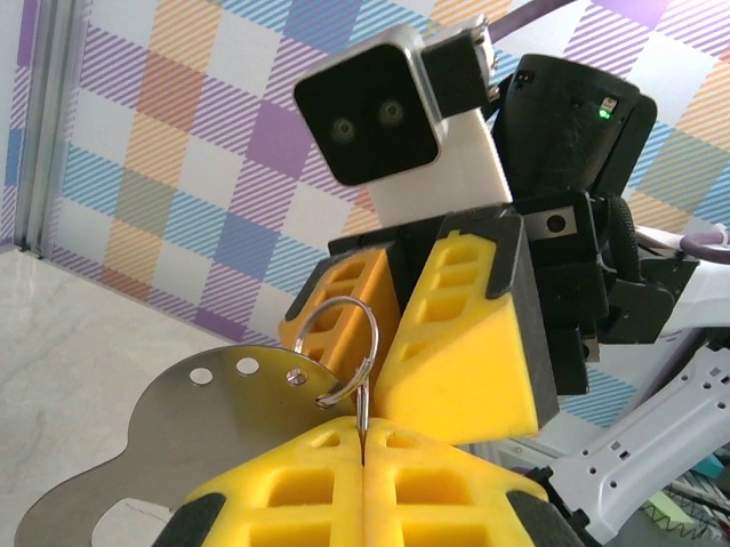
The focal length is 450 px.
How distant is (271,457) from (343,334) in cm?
4.3

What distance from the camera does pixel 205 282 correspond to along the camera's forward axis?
29.03 inches

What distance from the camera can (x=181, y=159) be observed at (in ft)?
2.219

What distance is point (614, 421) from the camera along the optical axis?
2.446ft

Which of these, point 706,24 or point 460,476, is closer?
point 460,476

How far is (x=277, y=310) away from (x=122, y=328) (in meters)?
0.230

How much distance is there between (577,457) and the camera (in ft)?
1.389

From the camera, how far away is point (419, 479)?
0.238 feet

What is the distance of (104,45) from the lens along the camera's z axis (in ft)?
2.075

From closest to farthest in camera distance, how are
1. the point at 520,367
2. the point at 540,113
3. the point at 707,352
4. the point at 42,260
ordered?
the point at 520,367, the point at 540,113, the point at 707,352, the point at 42,260

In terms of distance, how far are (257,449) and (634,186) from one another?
67.1 cm

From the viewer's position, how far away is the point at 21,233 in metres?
0.705

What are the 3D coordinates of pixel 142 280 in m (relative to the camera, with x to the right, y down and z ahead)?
(-0.376, 0.012, 0.748)

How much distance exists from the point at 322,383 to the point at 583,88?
16.9cm

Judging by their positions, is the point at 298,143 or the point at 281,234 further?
the point at 281,234

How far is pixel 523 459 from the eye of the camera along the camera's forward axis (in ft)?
2.317

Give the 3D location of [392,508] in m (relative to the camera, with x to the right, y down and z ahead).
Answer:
(0.004, 0.032, 0.061)
